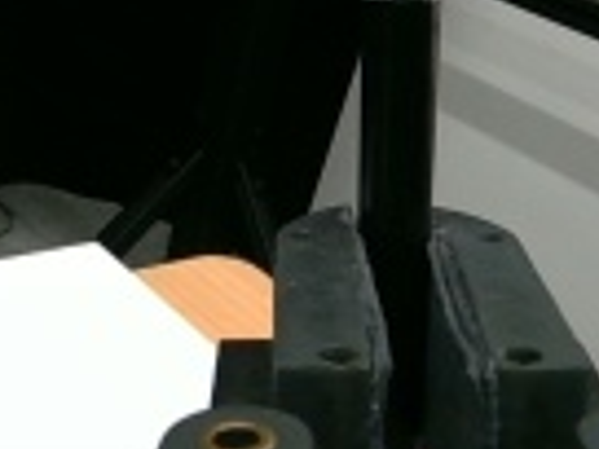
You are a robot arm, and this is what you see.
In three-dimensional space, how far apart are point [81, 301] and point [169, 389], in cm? Roughly 7.0 cm.
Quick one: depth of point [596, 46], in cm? Roughly 136.2 cm.
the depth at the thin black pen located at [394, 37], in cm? Roughly 8.2 cm.
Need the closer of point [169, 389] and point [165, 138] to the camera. Point [169, 389].
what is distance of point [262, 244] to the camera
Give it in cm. Roughly 144.2 cm.
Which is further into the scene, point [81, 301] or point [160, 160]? Point [160, 160].
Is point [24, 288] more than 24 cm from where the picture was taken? Yes.
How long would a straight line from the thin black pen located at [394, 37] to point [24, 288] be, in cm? Roughly 38.2 cm.
